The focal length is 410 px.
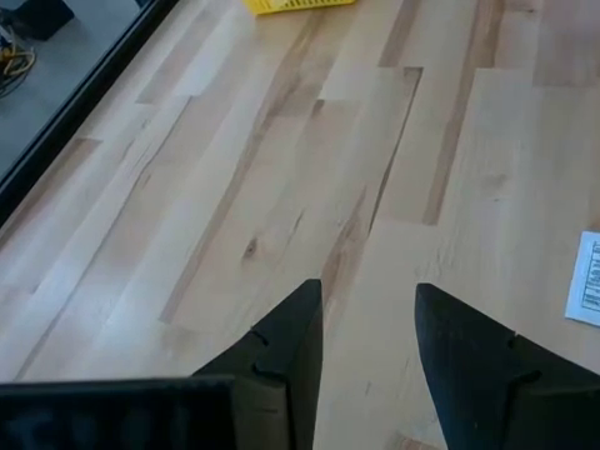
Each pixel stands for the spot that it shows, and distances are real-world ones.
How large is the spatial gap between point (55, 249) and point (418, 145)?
32.3 centimetres

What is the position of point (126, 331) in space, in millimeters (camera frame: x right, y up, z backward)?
(-124, -77, -302)

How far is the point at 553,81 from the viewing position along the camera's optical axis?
290 mm

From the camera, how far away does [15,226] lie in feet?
1.344

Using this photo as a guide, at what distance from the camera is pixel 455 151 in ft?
0.941

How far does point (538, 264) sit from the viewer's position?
22.7 cm

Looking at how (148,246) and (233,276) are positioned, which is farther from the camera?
(148,246)

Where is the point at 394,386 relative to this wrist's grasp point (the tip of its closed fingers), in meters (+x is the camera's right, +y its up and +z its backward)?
(0.033, -0.070, -0.112)

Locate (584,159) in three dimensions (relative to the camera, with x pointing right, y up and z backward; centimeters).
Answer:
(18.7, 4.3, -25.0)

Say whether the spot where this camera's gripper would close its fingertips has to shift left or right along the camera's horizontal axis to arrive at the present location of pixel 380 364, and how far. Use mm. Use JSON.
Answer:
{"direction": "right", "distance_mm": 27}

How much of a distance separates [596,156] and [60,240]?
0.431m

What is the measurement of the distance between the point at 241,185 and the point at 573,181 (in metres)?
0.242

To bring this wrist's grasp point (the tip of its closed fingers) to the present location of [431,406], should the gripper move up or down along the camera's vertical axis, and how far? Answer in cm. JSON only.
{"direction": "down", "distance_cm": 7.7}

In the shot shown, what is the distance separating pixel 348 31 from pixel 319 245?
0.791 ft

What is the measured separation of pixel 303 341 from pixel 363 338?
17.8cm

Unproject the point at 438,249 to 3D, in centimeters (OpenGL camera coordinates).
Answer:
(8.9, -1.6, -25.3)

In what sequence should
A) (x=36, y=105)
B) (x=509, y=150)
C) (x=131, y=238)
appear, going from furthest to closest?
(x=36, y=105), (x=131, y=238), (x=509, y=150)

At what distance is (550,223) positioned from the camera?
23.6 centimetres

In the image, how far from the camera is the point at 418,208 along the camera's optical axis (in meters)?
0.274

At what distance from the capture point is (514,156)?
0.268m

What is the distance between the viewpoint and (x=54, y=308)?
1.106ft

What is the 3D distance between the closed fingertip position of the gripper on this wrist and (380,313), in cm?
14.4

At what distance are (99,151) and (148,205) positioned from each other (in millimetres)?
114

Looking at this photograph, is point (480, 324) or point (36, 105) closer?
point (480, 324)

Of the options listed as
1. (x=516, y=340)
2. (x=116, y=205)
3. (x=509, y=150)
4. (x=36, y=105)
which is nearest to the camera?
(x=516, y=340)

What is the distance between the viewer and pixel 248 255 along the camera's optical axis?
0.301 metres
